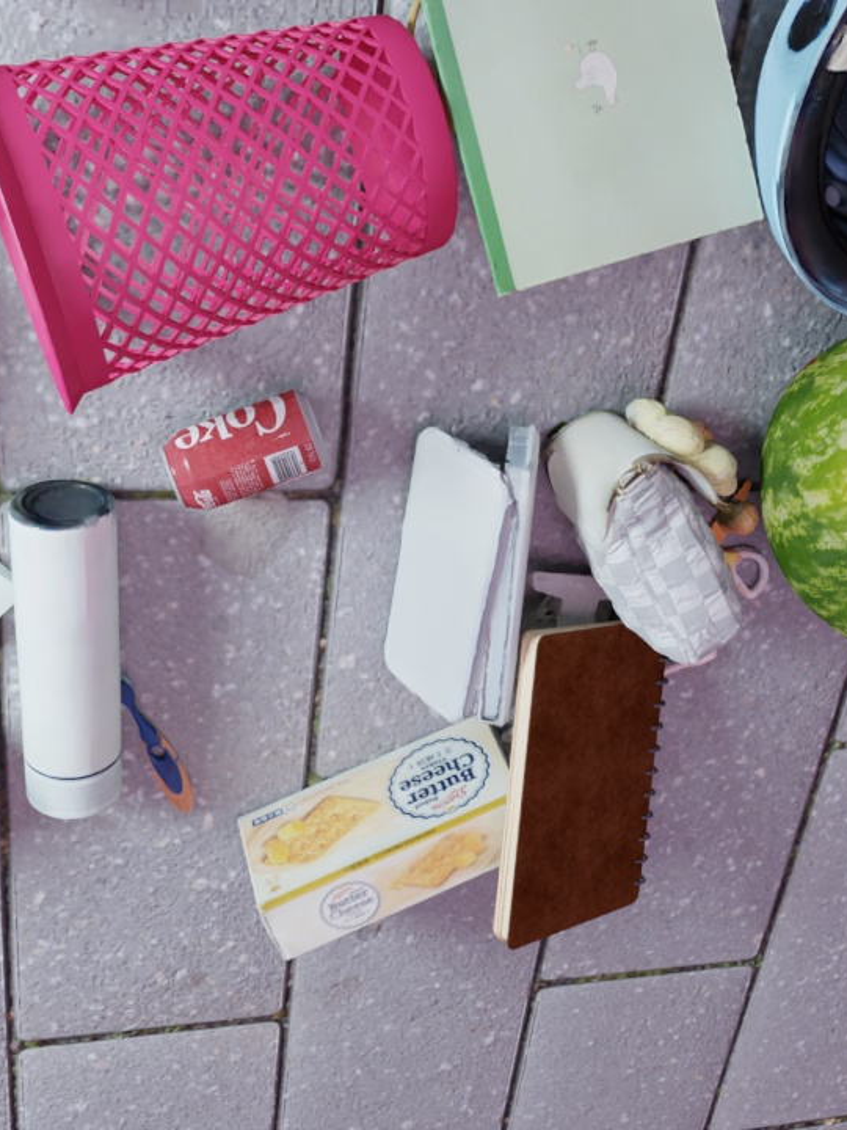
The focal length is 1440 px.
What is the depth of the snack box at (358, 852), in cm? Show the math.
Edge pixels: (253, 894), (511, 780)
Real size across the line of sight ≈ 20.9 cm
Size in pixels = √((511 - 253)² + (894 - 780)²) = 282 px
Depth = focal length · real size / size in pixels = 1440 · 20.9 / 282 = 106.7 cm
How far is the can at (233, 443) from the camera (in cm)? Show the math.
Edge pixels: (171, 477), (318, 426)
Real size across the line of sight ≈ 9.8 cm
Size in pixels = √((318 - 171)² + (477 - 426)²) = 156 px
Depth = focal length · real size / size in pixels = 1440 · 9.8 / 156 = 90.5 cm
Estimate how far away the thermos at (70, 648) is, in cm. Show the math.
Edge pixels: (59, 480), (70, 819)
Real size across the line of sight ≈ 22.2 cm
Size in pixels = √((70 - 59)² + (819 - 480)²) = 339 px
Depth = focal length · real size / size in pixels = 1440 · 22.2 / 339 = 94.3 cm
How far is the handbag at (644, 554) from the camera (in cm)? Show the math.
Edge pixels: (567, 421), (727, 645)
Real size across the line of sight ≈ 18.7 cm
Size in pixels = √((727 - 567)² + (645 - 421)²) = 275 px
Depth = focal length · real size / size in pixels = 1440 · 18.7 / 275 = 97.9 cm
